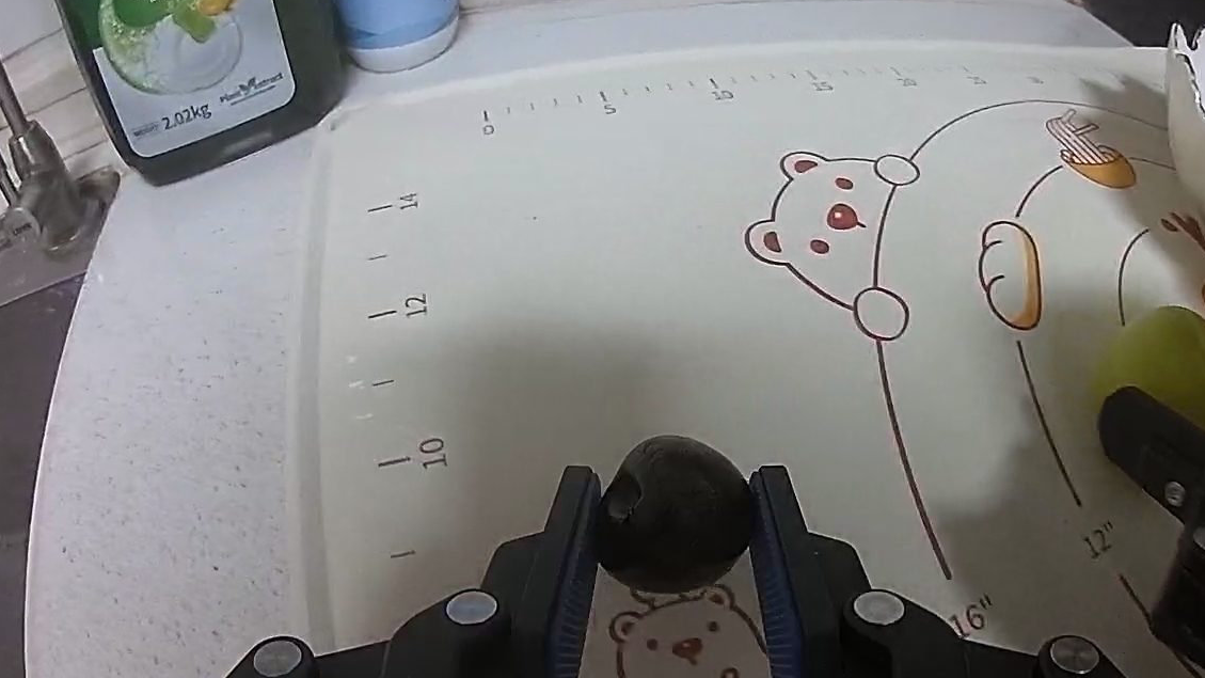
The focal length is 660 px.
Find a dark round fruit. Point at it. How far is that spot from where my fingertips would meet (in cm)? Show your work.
Where the fingertips would meet: pixel (672, 489), depth ≈ 13.1 cm
Dark round fruit: pixel (671, 525), depth ≈ 10.7 cm
Forward = object depth - fingertip depth = 10.7 - 13.1 = -2.4 cm
Right of the fingertips ≈ 0.0 cm
Down from the fingertips ≈ 0.0 cm
Distance = √(forward² + right² + down²) = √((-2.4)² + 0.0² + 0.0²) = 2.4 cm
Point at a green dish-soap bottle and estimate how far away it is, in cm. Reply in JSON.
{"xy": [179, 44], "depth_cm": 17.7}
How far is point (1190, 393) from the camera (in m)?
0.13
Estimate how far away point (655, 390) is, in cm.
17.1
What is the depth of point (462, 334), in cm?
17.8
